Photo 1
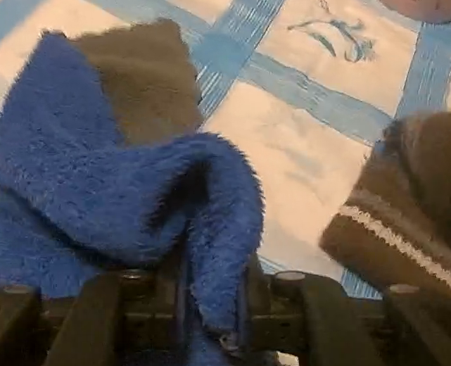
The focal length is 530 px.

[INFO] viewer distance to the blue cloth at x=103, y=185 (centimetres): 13.4
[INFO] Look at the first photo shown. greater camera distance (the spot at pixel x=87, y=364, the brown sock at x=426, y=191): brown sock at x=426, y=191
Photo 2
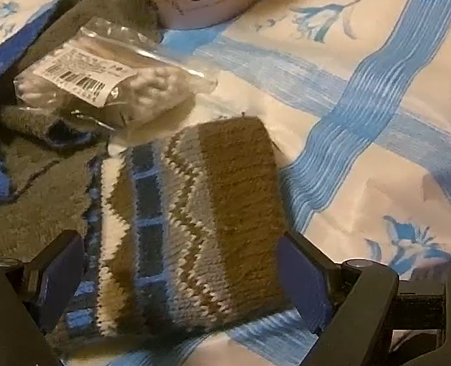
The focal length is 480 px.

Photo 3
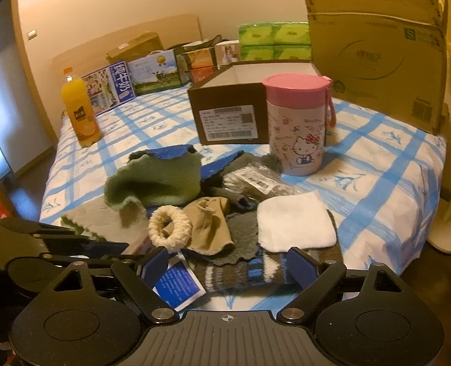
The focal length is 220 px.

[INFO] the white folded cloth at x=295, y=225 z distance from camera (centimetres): 20.7
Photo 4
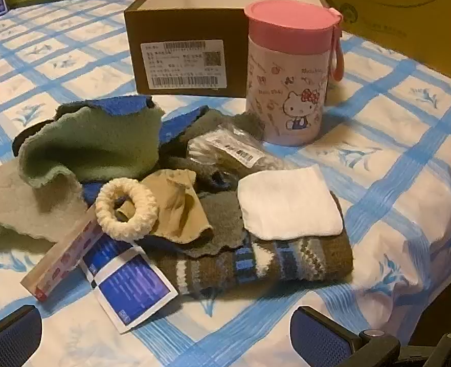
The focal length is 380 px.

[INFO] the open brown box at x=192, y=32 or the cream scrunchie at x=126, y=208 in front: cream scrunchie
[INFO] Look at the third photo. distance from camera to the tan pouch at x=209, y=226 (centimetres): 20.4
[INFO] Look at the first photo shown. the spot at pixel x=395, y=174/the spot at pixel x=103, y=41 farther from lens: spot at pixel x=103, y=41
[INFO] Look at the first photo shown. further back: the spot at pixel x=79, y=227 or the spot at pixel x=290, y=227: spot at pixel x=290, y=227
